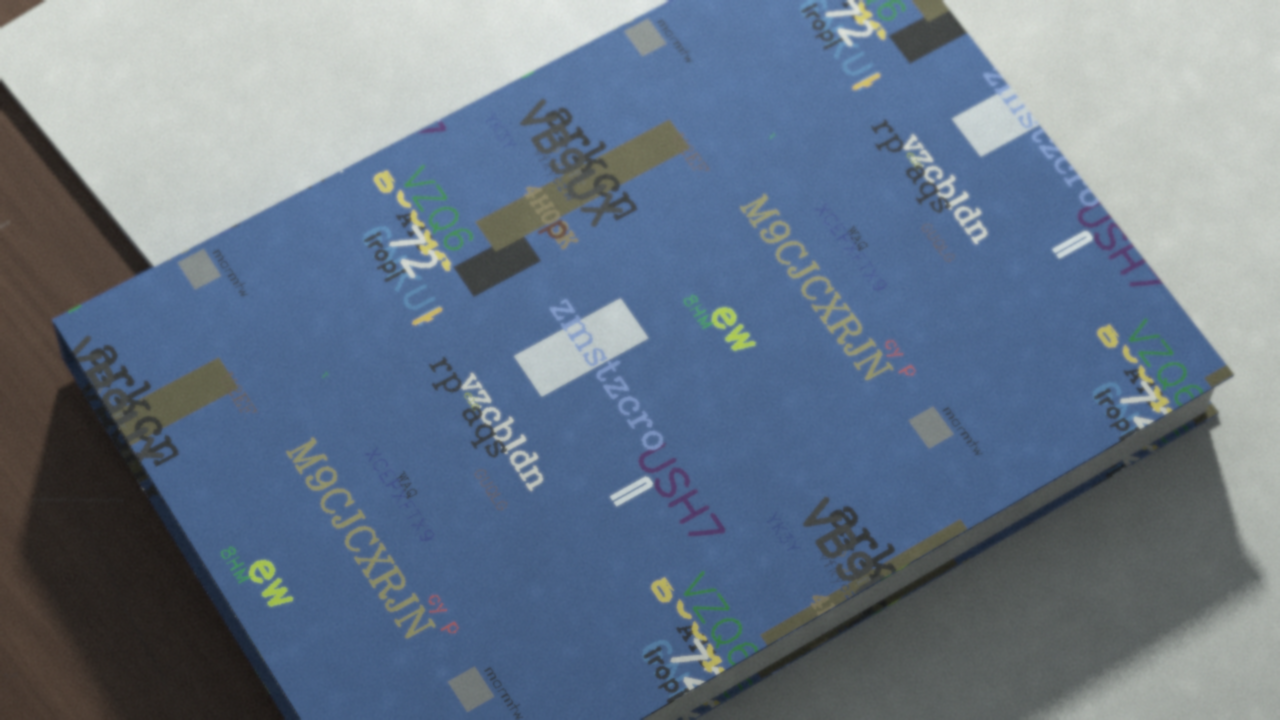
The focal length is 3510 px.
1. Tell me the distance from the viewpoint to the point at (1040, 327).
64.4 cm.
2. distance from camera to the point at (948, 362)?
64.0 cm.
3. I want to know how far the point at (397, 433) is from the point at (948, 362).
10.1 cm.
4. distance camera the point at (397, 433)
63.0 cm.
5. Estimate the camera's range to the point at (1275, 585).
64.0 cm.
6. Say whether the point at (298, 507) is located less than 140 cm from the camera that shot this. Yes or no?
Yes.
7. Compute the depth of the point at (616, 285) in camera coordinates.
64.5 cm.
